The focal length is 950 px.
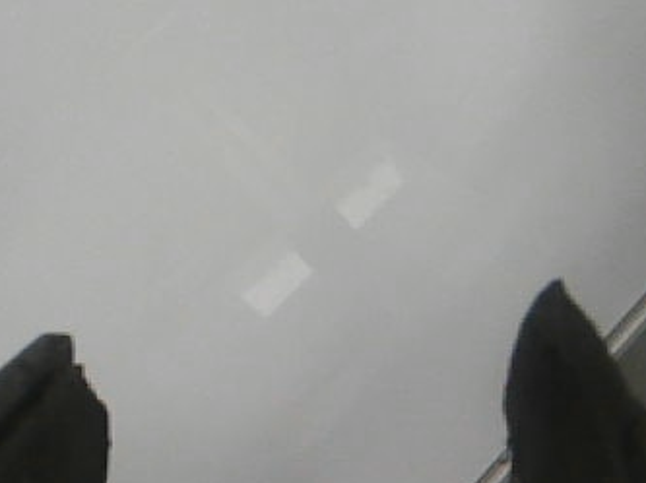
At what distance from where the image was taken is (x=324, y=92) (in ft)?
1.173

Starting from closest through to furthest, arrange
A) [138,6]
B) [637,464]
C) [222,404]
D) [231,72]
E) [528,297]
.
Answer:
[637,464], [138,6], [231,72], [222,404], [528,297]

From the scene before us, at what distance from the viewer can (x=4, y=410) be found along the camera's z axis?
0.093 m

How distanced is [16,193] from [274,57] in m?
0.103

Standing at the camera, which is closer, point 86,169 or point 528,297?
point 86,169

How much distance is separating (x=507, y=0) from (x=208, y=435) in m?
0.212

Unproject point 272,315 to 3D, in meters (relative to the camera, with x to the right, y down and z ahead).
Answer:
(-0.020, 0.029, 0.378)

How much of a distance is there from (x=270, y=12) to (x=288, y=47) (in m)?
0.015

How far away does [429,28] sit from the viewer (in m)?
0.371

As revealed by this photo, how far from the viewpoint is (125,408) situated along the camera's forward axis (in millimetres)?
357

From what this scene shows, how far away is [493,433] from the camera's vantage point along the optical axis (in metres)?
0.475

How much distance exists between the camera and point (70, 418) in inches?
4.15

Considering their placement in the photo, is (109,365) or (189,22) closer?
(189,22)

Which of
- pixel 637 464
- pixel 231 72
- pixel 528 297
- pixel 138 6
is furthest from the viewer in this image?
pixel 528 297

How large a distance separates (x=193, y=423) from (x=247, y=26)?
0.155 m

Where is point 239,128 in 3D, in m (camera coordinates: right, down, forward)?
(-0.030, -0.041, 0.344)

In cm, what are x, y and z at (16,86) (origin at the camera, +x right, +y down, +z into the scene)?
(-9.7, -4.9, 29.7)

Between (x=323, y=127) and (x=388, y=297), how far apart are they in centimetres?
8.6

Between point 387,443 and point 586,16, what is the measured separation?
0.683 ft

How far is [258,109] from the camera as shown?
0.346 m

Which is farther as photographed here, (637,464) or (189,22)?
(189,22)

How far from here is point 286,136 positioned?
1.165 feet

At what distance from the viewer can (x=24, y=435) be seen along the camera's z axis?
0.092 m
